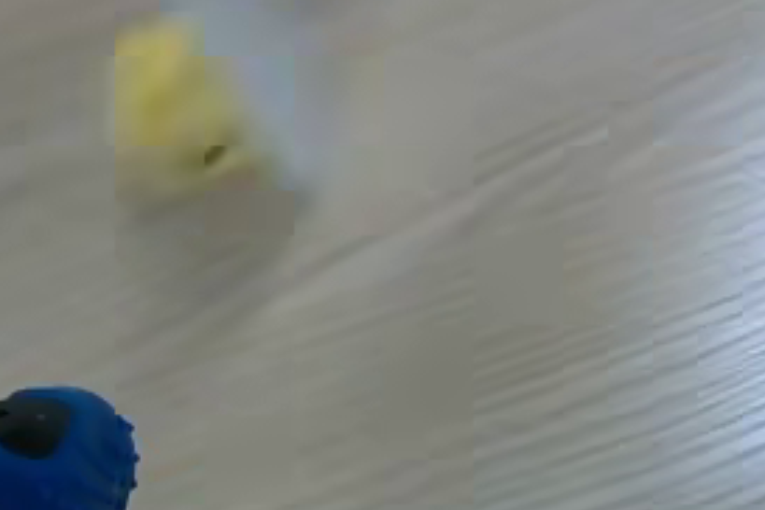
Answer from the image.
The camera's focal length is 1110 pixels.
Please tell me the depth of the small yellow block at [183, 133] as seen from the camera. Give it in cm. I'd estimate 25.2 cm.
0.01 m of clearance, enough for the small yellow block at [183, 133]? no
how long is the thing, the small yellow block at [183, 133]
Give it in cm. close to 4.1 cm
